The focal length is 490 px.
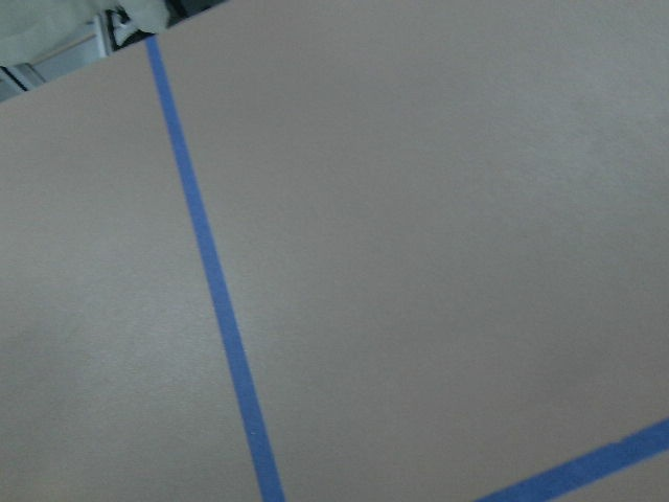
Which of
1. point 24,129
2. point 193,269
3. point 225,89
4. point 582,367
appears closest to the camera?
point 582,367

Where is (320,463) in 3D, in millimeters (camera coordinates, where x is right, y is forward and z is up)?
(-7, 228, -99)

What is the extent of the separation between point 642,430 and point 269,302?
18.6 cm

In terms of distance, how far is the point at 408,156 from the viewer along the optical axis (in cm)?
29.4

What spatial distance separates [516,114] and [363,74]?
0.347 feet

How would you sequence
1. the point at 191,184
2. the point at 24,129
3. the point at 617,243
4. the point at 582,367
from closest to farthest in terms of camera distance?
the point at 582,367, the point at 617,243, the point at 191,184, the point at 24,129

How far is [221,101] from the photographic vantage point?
0.347 m

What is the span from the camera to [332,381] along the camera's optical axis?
0.800 ft

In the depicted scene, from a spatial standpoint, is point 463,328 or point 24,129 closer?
point 463,328

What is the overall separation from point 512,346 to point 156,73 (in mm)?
321

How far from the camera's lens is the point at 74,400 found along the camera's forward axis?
0.268 meters

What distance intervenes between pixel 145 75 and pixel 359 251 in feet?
0.769

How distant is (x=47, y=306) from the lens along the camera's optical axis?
0.300 meters

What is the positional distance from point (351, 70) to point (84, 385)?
0.259 meters

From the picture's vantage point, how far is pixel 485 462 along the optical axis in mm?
214

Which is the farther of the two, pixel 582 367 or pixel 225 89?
pixel 225 89

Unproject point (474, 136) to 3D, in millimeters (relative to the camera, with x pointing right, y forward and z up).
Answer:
(84, 291, 70)

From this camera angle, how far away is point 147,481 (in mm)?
241

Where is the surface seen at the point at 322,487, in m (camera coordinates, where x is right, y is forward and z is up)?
(-0.006, 0.224, -0.108)

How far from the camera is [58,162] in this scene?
13.96 inches

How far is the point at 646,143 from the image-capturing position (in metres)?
0.265

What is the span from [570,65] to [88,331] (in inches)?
13.10

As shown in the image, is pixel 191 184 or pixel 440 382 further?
pixel 191 184
